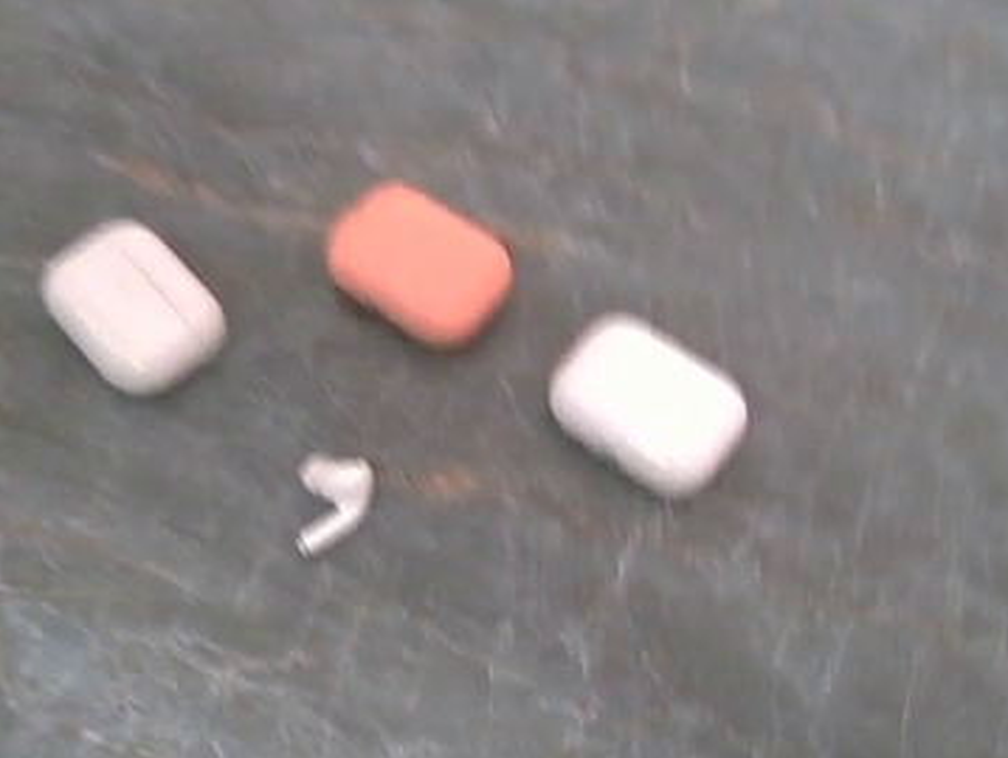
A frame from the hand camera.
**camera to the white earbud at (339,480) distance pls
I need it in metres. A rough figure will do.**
0.34

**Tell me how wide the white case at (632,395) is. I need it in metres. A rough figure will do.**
0.06

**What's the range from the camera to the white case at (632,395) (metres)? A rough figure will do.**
0.35

